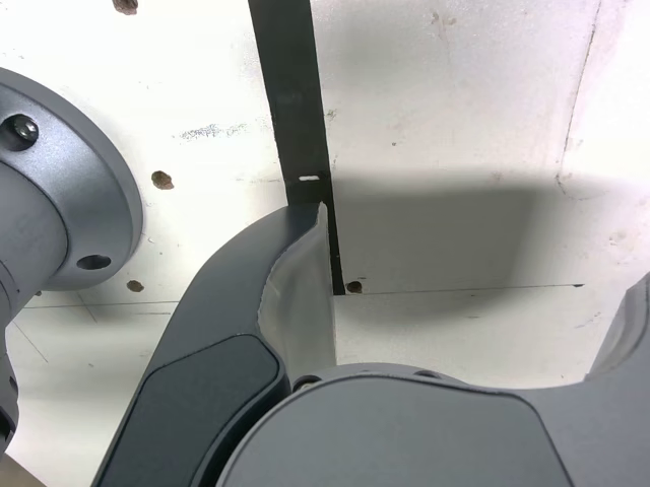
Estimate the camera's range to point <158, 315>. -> ~22.1 cm
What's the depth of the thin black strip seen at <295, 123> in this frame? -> ~15.1 cm
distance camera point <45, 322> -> ~22.8 cm
